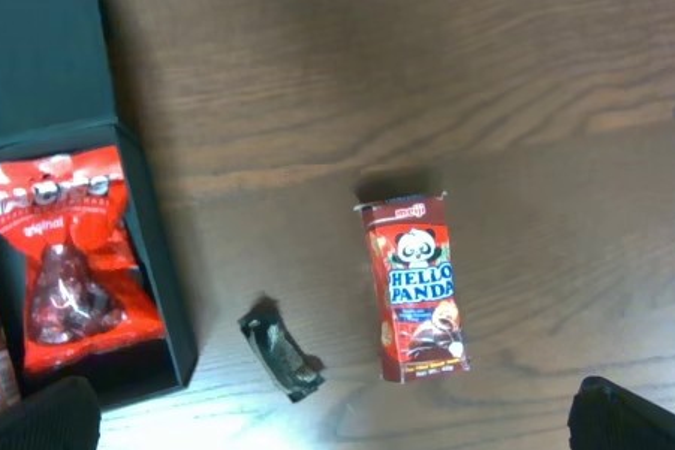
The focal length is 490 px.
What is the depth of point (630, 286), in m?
0.464
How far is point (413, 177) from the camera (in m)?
0.428
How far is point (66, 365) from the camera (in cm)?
36.9
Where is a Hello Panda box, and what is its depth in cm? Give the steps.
Pixel: (404, 222)
Endpoints: (399, 198), (428, 376)
Size in pixels = sqrt((428 - 399)^2 + (376 - 198)^2) = 180 px
True size ≈ 14.2 cm
Distance from the camera = focal length * true size / size in pixels = 490 * 14.2 / 180 = 38.7 cm
